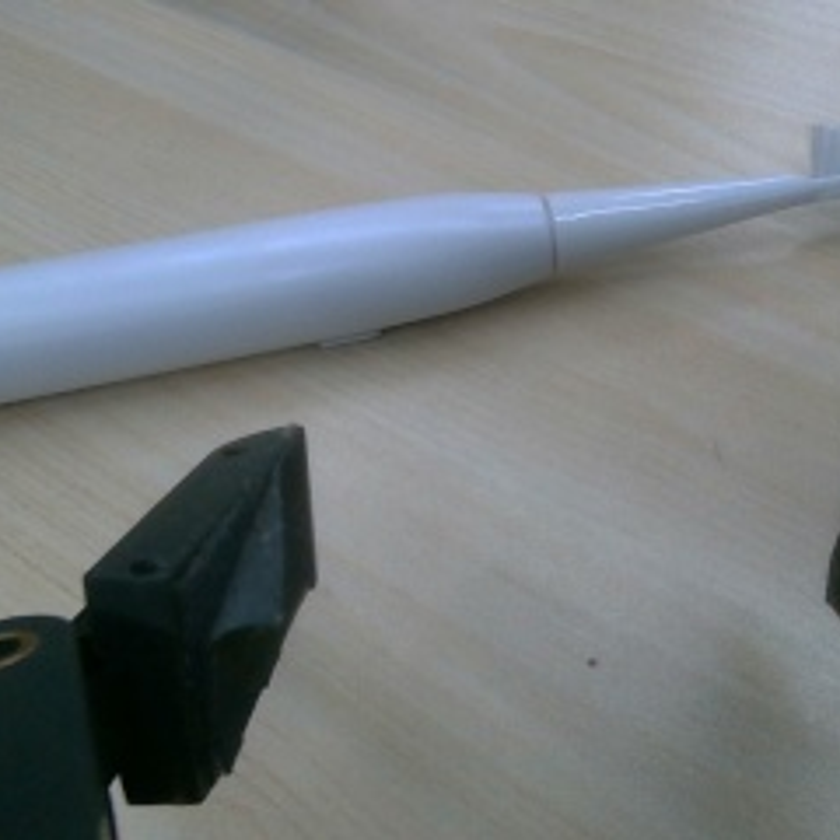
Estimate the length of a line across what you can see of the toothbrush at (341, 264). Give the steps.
Real span ≈ 2.4 cm
Endpoints: (332, 213), (354, 337)
Apparent span = √((354 − 332)² + (337 − 213)²) = 126 px
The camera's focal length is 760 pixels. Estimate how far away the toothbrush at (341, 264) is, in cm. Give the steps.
Distance = focal length × real span ÷ apparent span = 760 × 2.4 ÷ 126 = 14.5 cm
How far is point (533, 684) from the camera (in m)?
0.126
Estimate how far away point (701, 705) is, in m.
0.124
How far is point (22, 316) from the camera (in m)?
0.141
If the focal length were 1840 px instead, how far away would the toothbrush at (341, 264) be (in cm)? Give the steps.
Distance = focal length × real span ÷ apparent span = 1840 × 2.4 ÷ 126 = 35.0 cm
